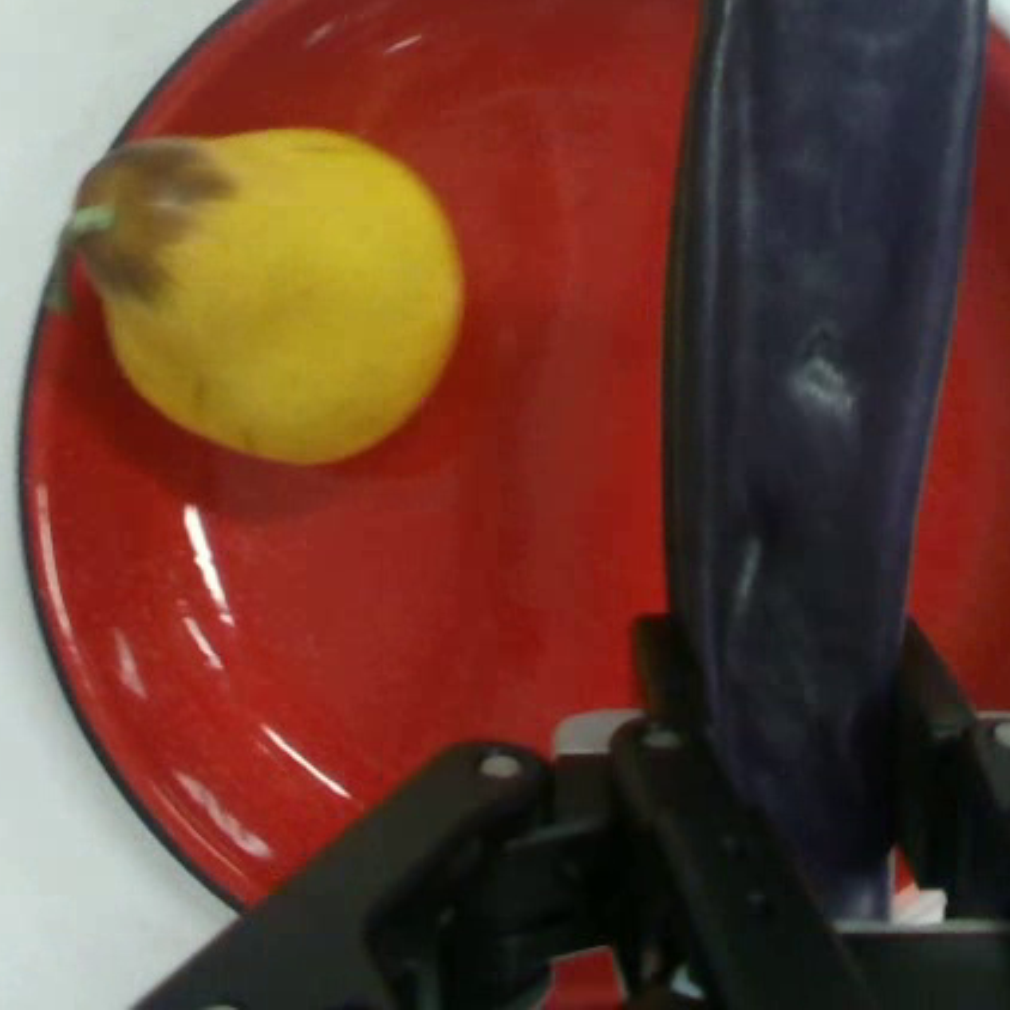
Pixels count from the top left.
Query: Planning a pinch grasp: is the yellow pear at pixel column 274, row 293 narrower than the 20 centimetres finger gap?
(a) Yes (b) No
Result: (a)
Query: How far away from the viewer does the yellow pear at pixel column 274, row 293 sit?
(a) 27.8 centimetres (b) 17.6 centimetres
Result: (a)
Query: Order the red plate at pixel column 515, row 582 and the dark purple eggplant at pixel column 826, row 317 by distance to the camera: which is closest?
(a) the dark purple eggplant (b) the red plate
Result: (a)
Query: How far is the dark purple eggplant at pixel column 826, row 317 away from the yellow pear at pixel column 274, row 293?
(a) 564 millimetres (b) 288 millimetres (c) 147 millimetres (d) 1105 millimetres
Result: (c)
